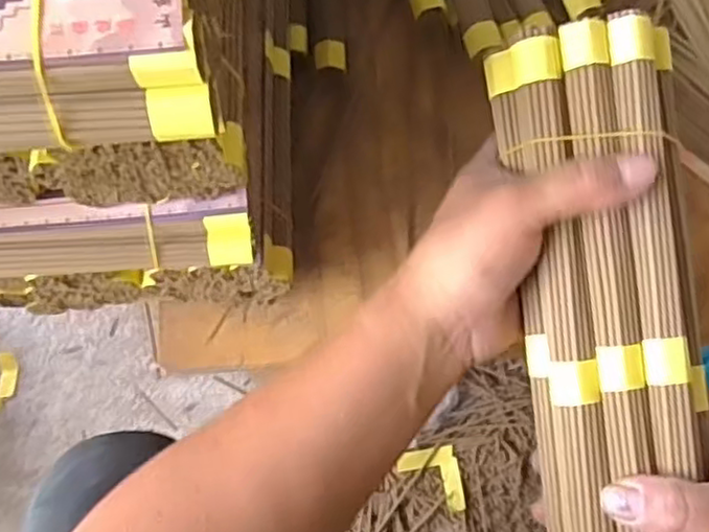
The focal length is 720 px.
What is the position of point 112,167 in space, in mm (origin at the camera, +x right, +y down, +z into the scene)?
(-100, -40, 298)

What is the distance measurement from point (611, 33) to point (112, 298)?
0.30 metres

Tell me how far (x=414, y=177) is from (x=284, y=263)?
126mm

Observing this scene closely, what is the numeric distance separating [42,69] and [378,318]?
0.17 metres

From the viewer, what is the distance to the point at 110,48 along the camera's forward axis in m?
0.23

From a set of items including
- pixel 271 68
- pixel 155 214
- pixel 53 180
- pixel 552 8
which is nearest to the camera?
pixel 53 180

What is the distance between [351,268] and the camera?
18.10 inches

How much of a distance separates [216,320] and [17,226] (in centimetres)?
14.1

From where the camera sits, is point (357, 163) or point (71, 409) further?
point (71, 409)

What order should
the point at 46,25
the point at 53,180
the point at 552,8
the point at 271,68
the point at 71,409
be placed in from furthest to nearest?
the point at 71,409
the point at 552,8
the point at 271,68
the point at 53,180
the point at 46,25

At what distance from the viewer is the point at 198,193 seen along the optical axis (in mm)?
328

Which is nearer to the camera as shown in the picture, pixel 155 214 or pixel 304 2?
pixel 155 214

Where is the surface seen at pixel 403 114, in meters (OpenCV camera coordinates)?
(0.034, -0.106, 0.507)

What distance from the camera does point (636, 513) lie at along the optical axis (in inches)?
12.22

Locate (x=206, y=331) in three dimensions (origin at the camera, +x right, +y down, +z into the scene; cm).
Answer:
(-9.0, 4.1, 43.9)

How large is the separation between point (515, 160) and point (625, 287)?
0.08m

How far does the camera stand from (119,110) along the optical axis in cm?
23.9

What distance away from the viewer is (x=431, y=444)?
825 mm

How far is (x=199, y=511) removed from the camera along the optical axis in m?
0.30

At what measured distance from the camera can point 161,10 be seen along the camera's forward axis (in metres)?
0.23

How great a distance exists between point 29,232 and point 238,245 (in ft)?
0.32

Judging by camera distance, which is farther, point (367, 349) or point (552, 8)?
point (552, 8)

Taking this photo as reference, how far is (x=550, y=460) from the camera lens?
35.0cm
